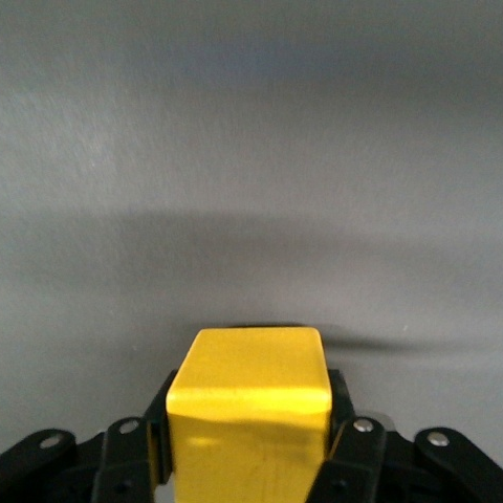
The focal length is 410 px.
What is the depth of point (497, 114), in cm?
16.3
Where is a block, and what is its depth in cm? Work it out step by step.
Position in the image: (247, 403)
Edges: (167, 414), (330, 414)
Size in the image = 330 - 167 = 163 px
Physical size ≈ 4.8 cm
Distance from the camera = focal length * physical size / size in the image = 410 * 4.8 / 163 = 12.1 cm
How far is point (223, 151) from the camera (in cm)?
16.8
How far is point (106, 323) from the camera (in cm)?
18.2
